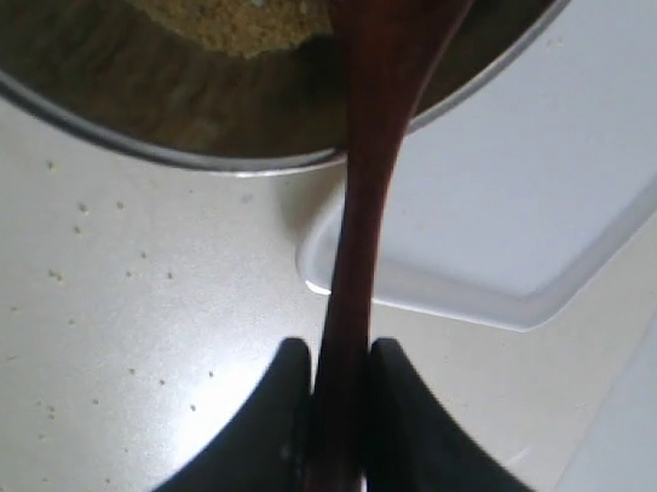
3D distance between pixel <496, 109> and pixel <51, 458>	230 mm.
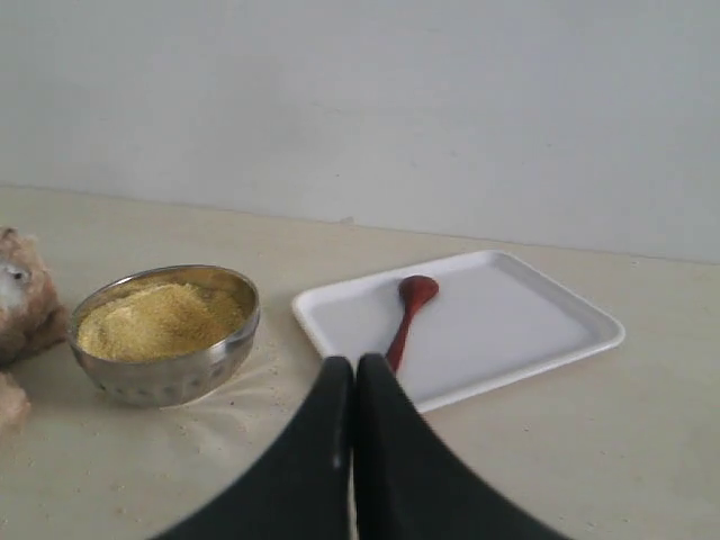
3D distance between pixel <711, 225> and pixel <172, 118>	661 mm.
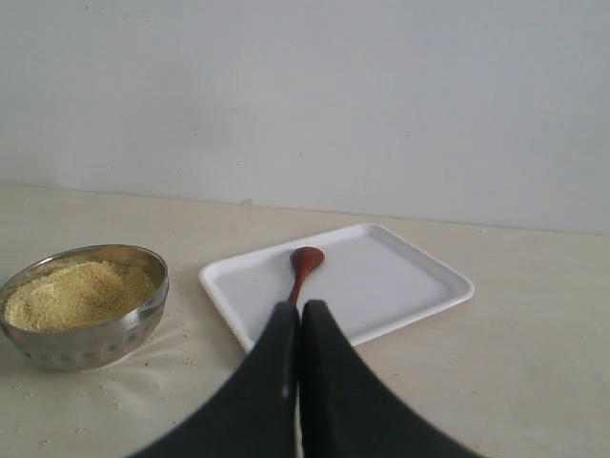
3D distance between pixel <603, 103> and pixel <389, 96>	256 mm.
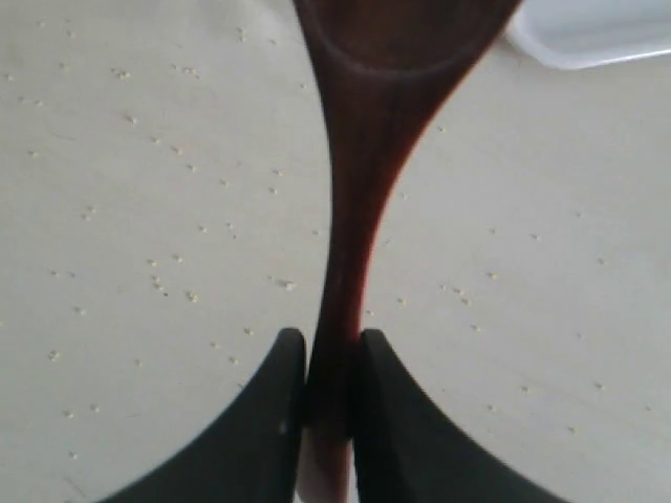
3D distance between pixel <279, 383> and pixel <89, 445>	150 mm.
